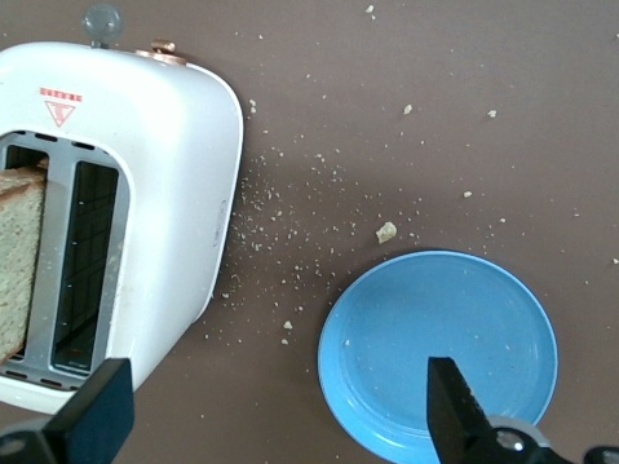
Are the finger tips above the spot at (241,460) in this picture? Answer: Yes.
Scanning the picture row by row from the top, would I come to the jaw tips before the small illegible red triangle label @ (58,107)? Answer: No.
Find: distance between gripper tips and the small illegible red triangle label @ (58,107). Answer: The small illegible red triangle label @ (58,107) sits 7.5 inches from the gripper's fingertips.
